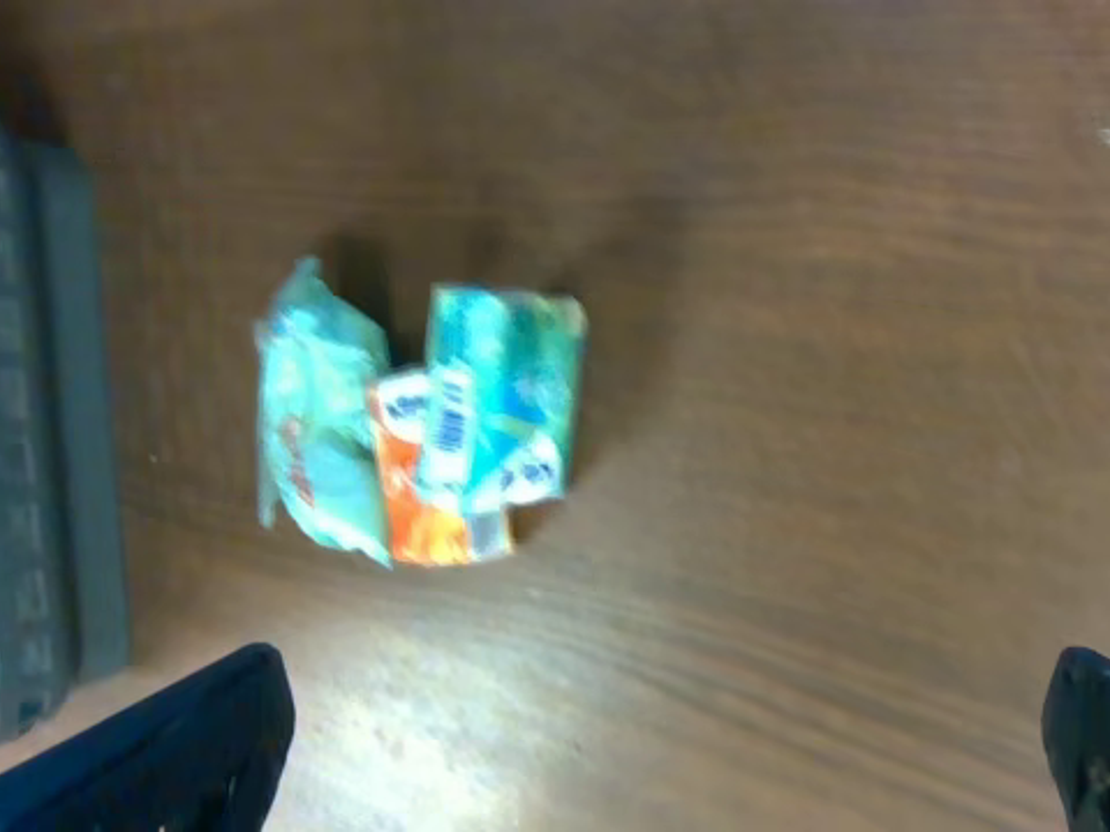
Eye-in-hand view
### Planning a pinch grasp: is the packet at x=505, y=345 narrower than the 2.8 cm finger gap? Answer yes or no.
no

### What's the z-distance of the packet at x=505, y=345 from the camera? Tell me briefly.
About 24.0 cm.

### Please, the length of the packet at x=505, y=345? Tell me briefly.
It measures roughly 7.4 cm.

